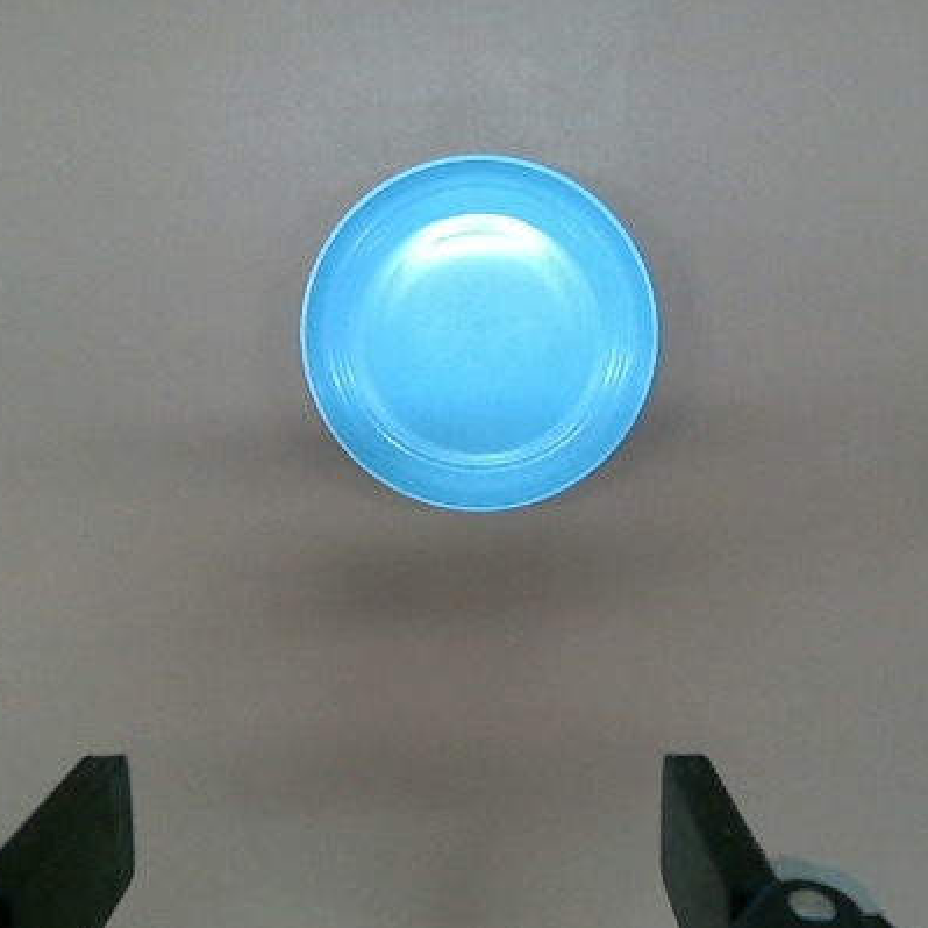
TCP approach distance the blue plate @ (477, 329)	36.4 centimeters.
wrist frame vert delta from the gripper axis to the blue plate	9.1 centimeters up.
the blue plate side relative to gripper (left/right)	Right.
